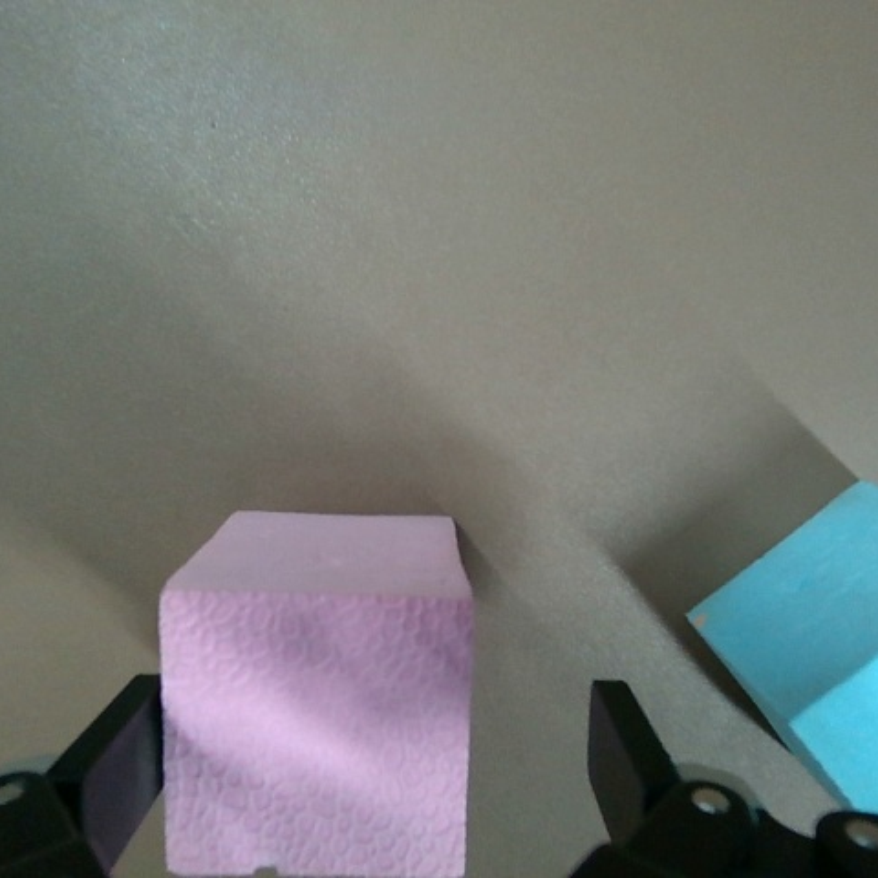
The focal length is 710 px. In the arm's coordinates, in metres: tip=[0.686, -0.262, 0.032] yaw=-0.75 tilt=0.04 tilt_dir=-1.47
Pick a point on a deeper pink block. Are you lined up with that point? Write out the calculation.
Deeper pink block: at (317, 631)
Going straight down, the gripper lands at: (381, 715)
Offset right in the image: about -0.009 m
Offset up in the image: about 0.032 m
Image right, in the arm's axes = (cos(yaw), sin(yaw)) = (cos(-0.75), sin(-0.75)) = (0.732, -0.682)
Image up, in the arm's axes = (-sin(yaw), cos(yaw)) = (0.682, 0.732)
Move = offset right * image right + offset up * image up = -0.009 * (0.732, -0.682) + 0.032 * (0.682, 0.732) = (0.015, 0.030) m
New position = tip + move = (0.686, -0.262) + (0.015, 0.030) = (0.701, -0.232) m
Distance to move = sqrt(0.015^2 + 0.030^2) = 0.034 m
Lined up (within 0.02 m)? 0.034 >= 0.02, so no
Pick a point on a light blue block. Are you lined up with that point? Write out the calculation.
Light blue block: at (862, 631)
Going straight down, the gripper lands at: (381, 715)
Offset right in the image: about 0.104 m
Offset up in the image: about 0.022 m
Image right, in the arm's axes = (cos(yaw), sin(yaw)) = (cos(-0.75), sin(-0.75)) = (0.732, -0.682)
Image up, in the arm's axes = (-sin(yaw), cos(yaw)) = (0.682, 0.732)
Move = offset right * image right + offset up * image up = 0.104 * (0.732, -0.682) + 0.022 * (0.682, 0.732) = (0.091, -0.055) m
New position = tip + move = (0.686, -0.262) + (0.091, -0.055) = (0.777, -0.317) m
Distance to move = sqrt(0.091^2 + (-0.055)^2) = 0.106 m
Lined up (within 0.02 m)? 0.106 >= 0.02, so no
